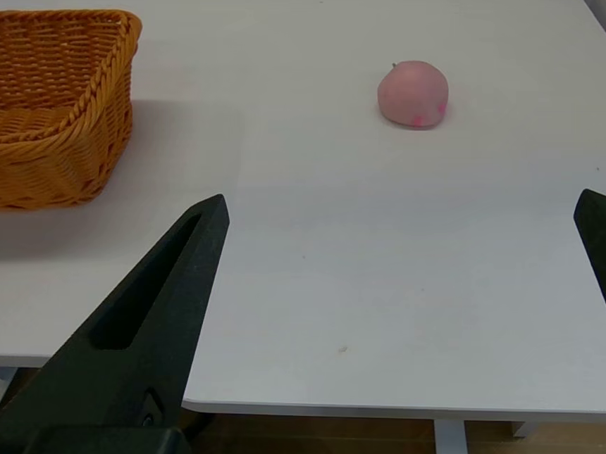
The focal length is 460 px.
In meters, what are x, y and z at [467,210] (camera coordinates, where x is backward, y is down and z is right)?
(-0.332, -0.012, 0.124)

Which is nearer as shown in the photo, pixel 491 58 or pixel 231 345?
pixel 231 345

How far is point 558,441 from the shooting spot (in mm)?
765

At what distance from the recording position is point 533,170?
0.355m

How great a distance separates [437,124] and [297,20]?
27.2 cm

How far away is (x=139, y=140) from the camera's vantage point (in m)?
0.427

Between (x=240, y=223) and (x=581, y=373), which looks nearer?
(x=581, y=373)

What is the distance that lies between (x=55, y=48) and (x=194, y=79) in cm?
12.3

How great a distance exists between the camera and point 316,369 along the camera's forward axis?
0.260m

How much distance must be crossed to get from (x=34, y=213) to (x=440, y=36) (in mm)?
452

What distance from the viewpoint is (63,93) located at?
46.2cm

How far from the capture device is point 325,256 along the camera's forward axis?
0.316m

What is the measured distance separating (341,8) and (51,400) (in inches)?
24.31

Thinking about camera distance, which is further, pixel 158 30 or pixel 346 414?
pixel 158 30

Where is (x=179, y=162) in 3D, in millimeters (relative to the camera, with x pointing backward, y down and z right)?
(-400, -55, -103)

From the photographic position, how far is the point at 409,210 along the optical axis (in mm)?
337

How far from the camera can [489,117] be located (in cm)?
40.9
